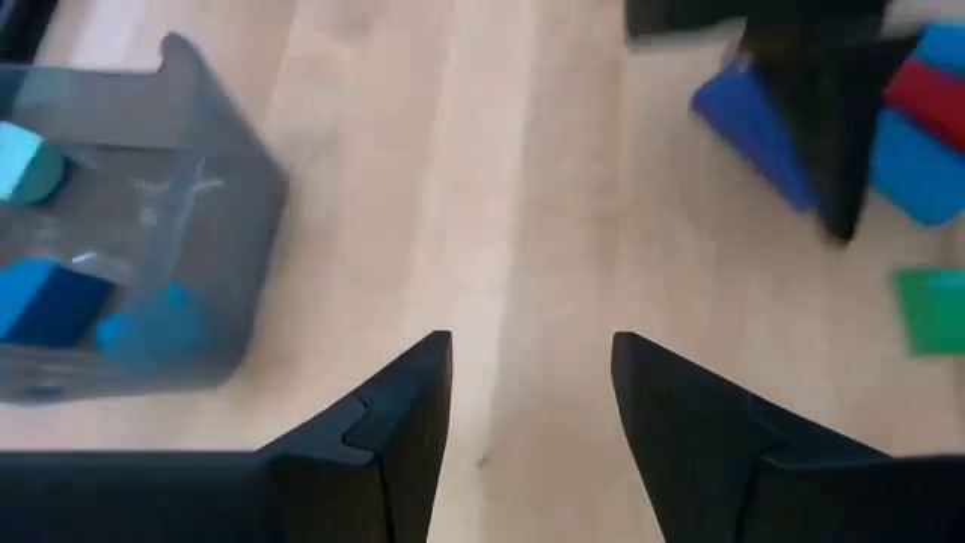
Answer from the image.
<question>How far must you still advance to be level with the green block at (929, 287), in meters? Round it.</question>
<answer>That'd be 0.10 meters.</answer>
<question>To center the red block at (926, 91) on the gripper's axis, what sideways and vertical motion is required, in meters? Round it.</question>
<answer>To line the gripper up with the red block at (926, 91) in its own frame, it should move 0.18 meters to the right and 0.06 meters up.</answer>
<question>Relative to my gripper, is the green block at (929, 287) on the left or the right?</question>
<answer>Right!</answer>
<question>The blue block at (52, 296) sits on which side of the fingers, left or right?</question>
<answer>Left, I think.</answer>
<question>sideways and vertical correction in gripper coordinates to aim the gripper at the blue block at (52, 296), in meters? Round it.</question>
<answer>Aligning the claw with the blue block at (52, 296) in the gripper's own frame takes 0.21 meters to the left and 0.03 meters down.</answer>
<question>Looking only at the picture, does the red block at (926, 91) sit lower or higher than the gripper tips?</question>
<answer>In the picture, the red block at (926, 91) appears higher than the gripper tips.</answer>
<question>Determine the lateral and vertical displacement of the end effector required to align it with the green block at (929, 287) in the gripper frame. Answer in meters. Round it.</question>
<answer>Move the gripper 0.18 meters to the right and 0.02 meters down.</answer>
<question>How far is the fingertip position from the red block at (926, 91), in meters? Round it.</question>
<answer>I estimate 0.24 meters.</answer>
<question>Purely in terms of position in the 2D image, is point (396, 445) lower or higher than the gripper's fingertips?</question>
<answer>In the 2D image, point (396, 445) appears lower than the gripper's fingertips.</answer>
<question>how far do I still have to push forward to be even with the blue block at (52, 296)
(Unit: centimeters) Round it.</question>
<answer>Around 11 centimeters to go.</answer>
